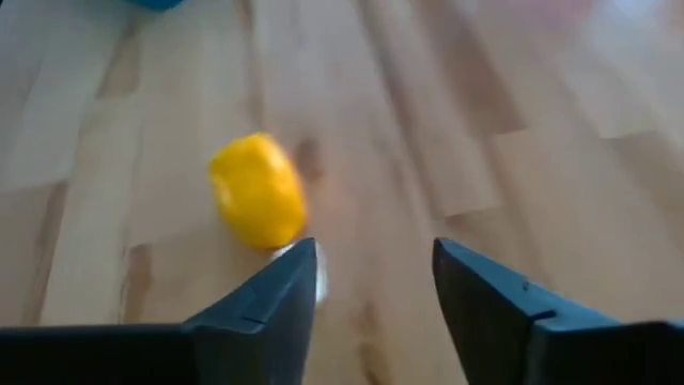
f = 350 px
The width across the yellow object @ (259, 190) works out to 4.2 cm.
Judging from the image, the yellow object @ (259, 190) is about 6.2 cm long.
